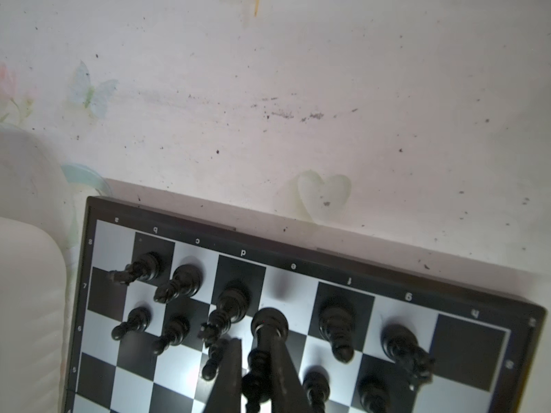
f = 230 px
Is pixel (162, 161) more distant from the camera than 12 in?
no
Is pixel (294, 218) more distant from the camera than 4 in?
yes
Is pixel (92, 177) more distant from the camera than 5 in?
yes
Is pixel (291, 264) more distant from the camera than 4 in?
yes
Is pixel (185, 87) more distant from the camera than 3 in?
yes
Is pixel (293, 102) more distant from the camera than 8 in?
no
